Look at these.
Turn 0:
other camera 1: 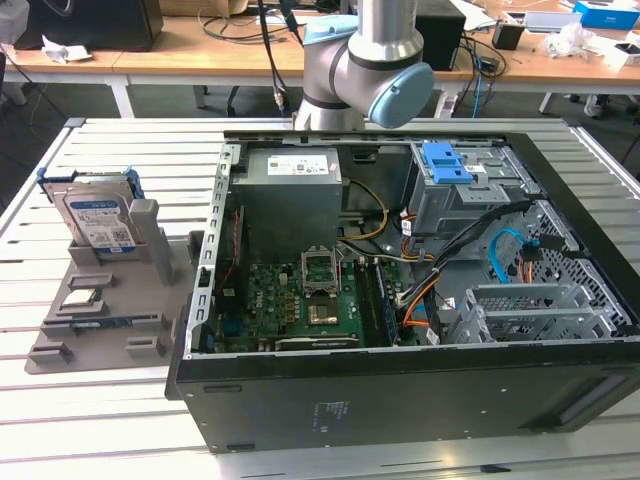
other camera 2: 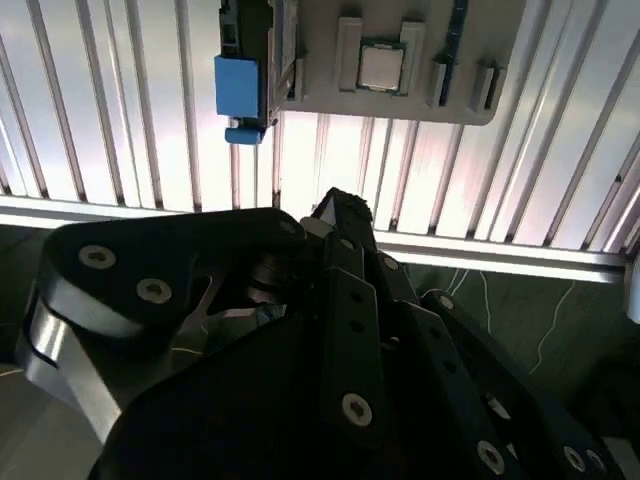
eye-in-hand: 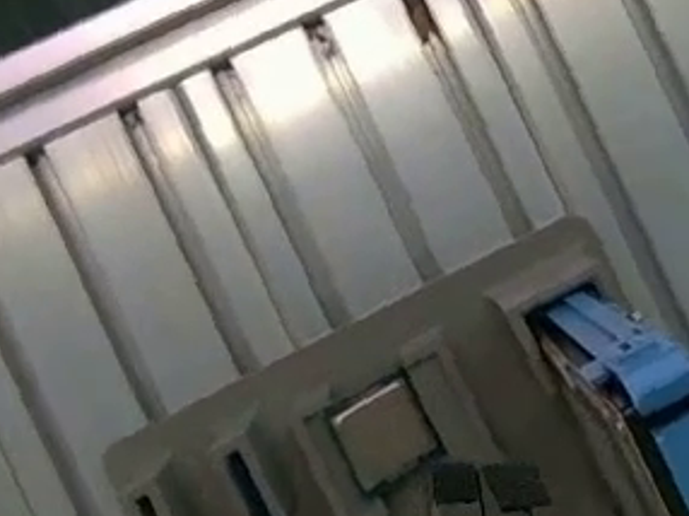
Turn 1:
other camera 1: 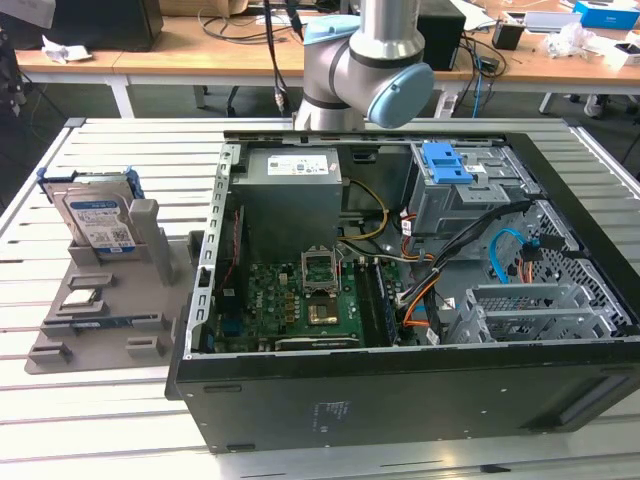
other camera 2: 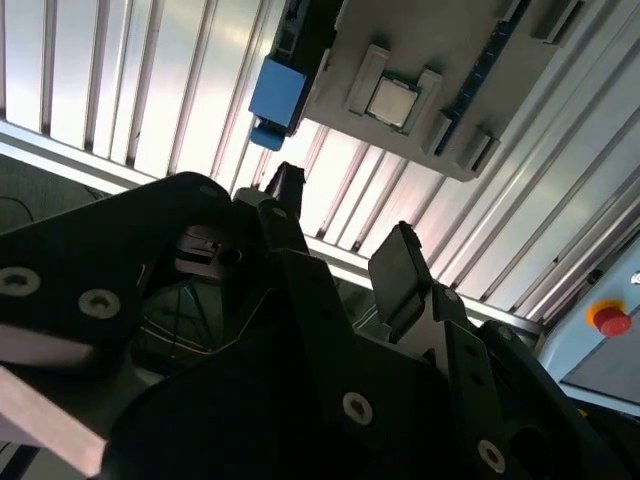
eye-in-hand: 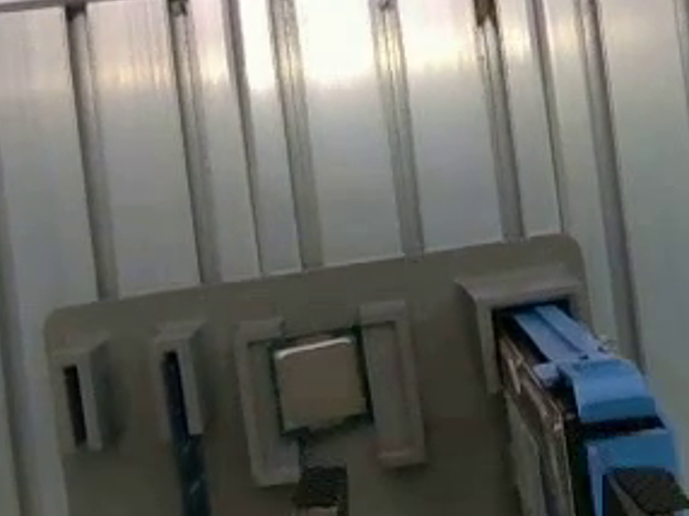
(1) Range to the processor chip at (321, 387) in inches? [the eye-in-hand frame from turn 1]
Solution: 14.0
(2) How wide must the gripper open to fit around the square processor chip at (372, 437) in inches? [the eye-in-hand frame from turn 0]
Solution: 1.3
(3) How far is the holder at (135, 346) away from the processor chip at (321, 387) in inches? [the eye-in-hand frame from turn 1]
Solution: 2.8
